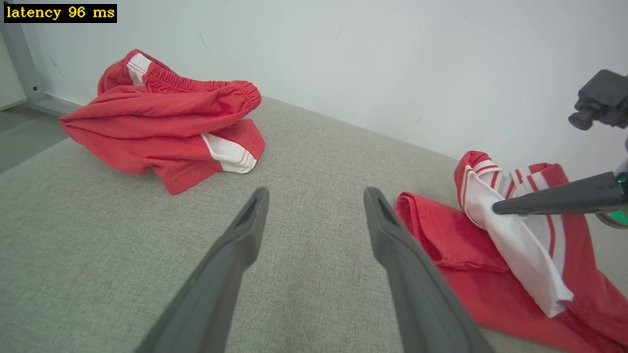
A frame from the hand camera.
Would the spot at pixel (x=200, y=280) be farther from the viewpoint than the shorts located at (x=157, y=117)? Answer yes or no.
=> No
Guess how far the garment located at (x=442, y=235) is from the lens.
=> 22.3 cm
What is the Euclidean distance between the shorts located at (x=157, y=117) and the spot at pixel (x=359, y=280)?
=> 22.2 cm
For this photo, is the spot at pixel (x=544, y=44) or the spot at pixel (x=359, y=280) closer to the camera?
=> The spot at pixel (x=359, y=280)
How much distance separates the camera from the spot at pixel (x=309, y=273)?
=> 18.2 cm
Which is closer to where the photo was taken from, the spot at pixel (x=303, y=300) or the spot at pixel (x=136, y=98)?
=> The spot at pixel (x=303, y=300)
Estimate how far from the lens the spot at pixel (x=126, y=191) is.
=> 19.9 cm
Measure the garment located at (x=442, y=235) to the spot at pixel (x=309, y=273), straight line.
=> 13.2 cm
